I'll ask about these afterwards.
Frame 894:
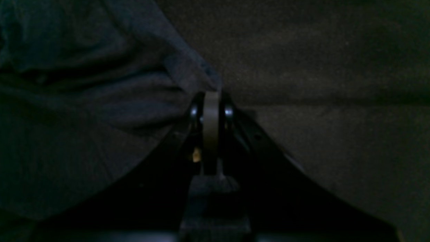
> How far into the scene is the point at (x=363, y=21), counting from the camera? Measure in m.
0.139 metres
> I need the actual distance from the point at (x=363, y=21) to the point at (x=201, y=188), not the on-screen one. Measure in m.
0.175 metres
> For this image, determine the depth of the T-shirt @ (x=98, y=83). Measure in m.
0.133 metres
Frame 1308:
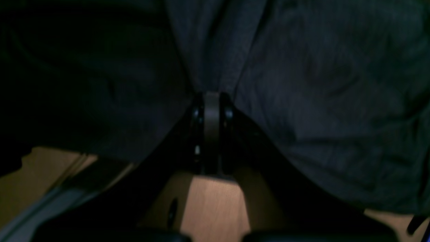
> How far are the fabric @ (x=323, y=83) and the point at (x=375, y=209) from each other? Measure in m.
0.153 metres
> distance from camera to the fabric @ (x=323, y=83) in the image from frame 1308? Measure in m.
0.169 metres
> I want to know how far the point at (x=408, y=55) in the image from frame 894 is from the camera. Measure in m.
0.143 metres
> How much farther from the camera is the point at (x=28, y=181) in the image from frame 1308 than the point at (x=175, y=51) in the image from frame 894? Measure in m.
1.045 metres
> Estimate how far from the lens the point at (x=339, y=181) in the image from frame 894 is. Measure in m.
0.158 metres
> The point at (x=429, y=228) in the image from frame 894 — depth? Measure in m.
0.164 metres
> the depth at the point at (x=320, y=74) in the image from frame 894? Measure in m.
0.145 metres
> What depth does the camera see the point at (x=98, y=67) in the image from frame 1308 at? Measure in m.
0.174 metres
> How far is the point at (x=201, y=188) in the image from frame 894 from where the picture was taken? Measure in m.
0.148 metres
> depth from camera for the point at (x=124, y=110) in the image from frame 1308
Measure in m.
0.184 metres
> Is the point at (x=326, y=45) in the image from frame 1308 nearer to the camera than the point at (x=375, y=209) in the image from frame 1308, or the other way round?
The point at (x=326, y=45) in the image from frame 1308
